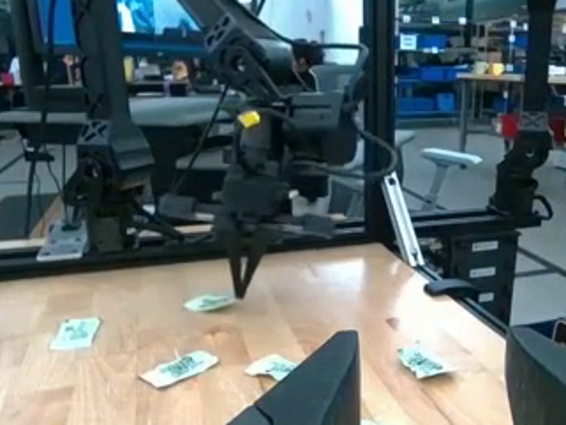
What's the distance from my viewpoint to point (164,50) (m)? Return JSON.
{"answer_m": 1.5}

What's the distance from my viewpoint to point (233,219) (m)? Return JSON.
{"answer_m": 0.6}

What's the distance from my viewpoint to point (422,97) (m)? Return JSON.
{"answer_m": 5.1}

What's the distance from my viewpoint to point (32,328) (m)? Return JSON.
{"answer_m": 0.6}

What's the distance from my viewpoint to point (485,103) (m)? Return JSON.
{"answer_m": 5.0}

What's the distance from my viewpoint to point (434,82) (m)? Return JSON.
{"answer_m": 5.1}

